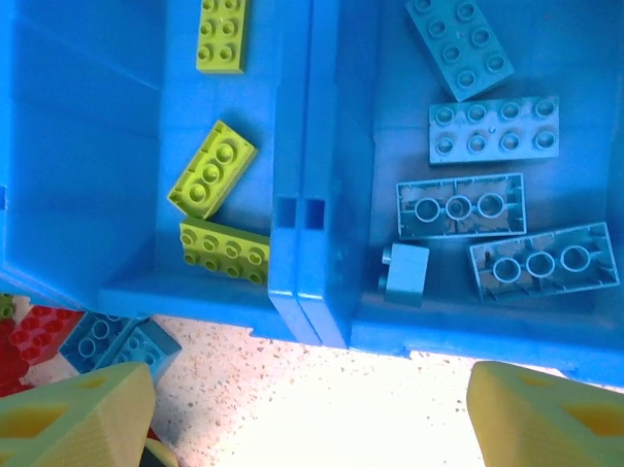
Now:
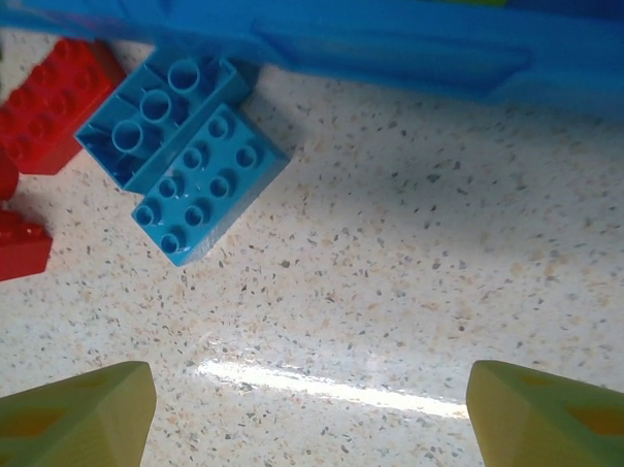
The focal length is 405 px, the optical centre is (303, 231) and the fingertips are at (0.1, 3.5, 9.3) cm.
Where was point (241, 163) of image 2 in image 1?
[149, 360]
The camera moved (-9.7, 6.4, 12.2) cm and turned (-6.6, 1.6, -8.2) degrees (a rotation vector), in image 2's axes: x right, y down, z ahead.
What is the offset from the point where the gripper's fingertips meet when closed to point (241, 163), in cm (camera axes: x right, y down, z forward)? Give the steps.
Match in image 1: (149, 360)
Lens distortion: small
With the camera's turn undone = (149, 360) rotated by (6.6, -1.6, 8.2) degrees = (127, 288)
Disparity in y = 288 − 163 = 125 px
Pixels from centre = 288 − 231 = 57 px
Depth = (focal length × move down − pixels from centre × move ahead) / disparity = (405 × 6.4 − 57 × 12.2) / 125 = (2592 − 695.4) / 125 = 1896.6 / 125 = 15.2 cm
Right of the camera = (x − centre x) × depth / focal length = (241 − 303) × 15.2 / 405 = -2.3 cm
Down from the camera = (y − centre y) × depth / focal length = (163 − 231) × 15.2 / 405 = -2.6 cm
Offset = (right, down, depth) − fingertips = (-2.3, -2.6, 15.2) − (0.1, 3.5, 9.3) = (-2.4, -6.1, 5.9) cm
Between the fingers? no
